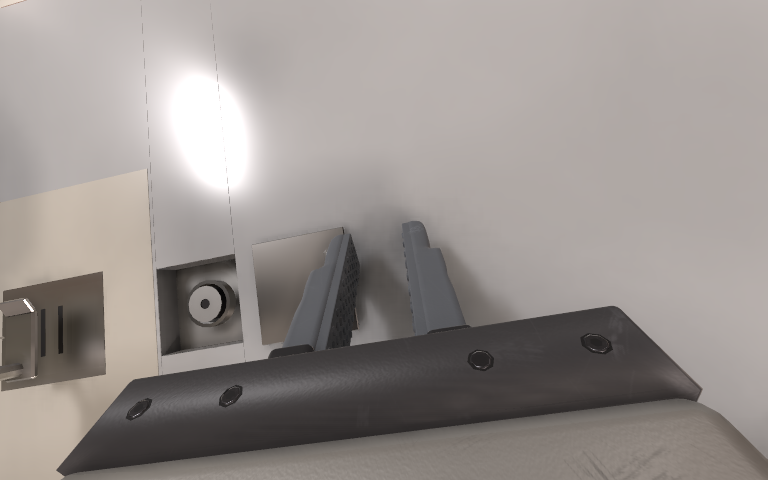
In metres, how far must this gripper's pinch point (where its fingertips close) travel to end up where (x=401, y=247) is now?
0.01

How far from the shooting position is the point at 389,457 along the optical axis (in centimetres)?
4.4

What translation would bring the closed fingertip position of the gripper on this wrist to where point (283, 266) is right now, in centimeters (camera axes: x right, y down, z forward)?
(-5.4, 1.2, 1.4)

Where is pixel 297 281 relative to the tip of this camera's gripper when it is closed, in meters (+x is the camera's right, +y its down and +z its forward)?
(-0.045, 0.020, 0.011)

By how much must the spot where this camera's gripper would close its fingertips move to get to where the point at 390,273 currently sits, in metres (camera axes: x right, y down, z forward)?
(0.005, 0.015, 0.008)

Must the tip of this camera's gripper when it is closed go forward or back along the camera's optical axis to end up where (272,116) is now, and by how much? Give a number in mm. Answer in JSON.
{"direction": "forward", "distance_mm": 29}

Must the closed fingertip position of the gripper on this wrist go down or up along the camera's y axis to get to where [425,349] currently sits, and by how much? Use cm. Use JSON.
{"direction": "down", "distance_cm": 2.0}

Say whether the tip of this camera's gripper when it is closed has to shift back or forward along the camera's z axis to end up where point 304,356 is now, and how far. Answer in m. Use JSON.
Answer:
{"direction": "back", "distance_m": 0.086}

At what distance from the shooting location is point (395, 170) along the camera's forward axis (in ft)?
0.55

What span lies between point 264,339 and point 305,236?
2.35 inches

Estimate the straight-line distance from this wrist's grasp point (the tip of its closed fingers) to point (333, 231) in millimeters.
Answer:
30

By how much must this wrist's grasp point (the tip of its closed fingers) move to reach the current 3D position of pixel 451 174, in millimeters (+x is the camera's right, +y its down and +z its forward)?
(39, -38, 11)

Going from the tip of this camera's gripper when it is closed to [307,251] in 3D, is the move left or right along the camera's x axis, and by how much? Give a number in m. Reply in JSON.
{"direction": "left", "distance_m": 0.040}

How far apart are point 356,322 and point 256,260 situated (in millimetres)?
66

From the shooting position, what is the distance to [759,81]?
0.15 meters

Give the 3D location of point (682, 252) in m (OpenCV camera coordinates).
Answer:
(0.144, 0.006, 0.145)

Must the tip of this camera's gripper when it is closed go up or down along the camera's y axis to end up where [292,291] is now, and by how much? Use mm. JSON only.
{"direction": "down", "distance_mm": 26}

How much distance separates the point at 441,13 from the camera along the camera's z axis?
0.581ft

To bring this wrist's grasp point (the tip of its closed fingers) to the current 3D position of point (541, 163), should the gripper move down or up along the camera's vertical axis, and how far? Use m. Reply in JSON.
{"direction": "up", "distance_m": 0.043}

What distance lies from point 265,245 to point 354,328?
0.07 m
